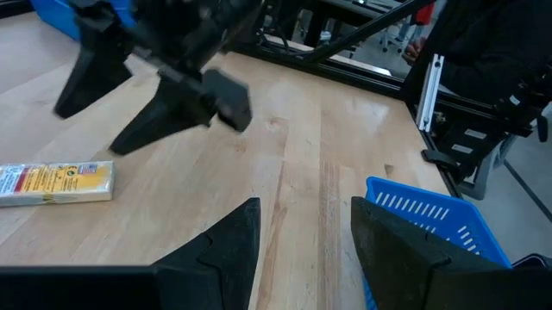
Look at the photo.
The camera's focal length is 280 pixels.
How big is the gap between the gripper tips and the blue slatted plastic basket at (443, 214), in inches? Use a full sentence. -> The straight-line distance between the gripper tips and the blue slatted plastic basket at (443, 214) is 8.9 inches.
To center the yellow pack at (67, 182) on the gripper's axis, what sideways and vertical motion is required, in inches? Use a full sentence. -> Aligning the claw with the yellow pack at (67, 182) in the gripper frame takes 7.2 inches left and 1.6 inches down.
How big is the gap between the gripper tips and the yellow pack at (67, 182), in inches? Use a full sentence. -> The straight-line distance between the gripper tips and the yellow pack at (67, 182) is 8.6 inches.
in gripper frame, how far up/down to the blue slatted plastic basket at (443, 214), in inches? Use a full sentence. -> The TCP, moving up or down in the gripper's own frame to center on the blue slatted plastic basket at (443, 214), needs to go 3.5 inches down.
